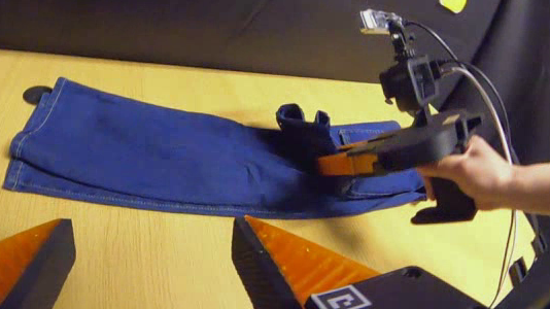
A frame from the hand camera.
Note to self: check how much farther the surface at (245, 107) is from the camera than the surface at (110, 122). [cm] About 16 cm.
Looking at this photo, what's the depth of the jeans at (163, 158) in cm? About 44 cm.
How far is the surface at (137, 169) from me, looking through this camera in cm? About 41 cm.
depth check: the surface at (207, 307) vs the surface at (276, 167), which is farther The surface at (276, 167).
How far is the jeans at (163, 158) located from the surface at (110, 122) in cm? About 10 cm.
How far into the scene is the surface at (16, 30), counting from the camera in cm? About 37 cm.
what is distance between the surface at (16, 30) and the surface at (276, 167)
[cm] About 50 cm.
Could you estimate how far the surface at (2, 67) is from the camera in cm? About 39 cm.
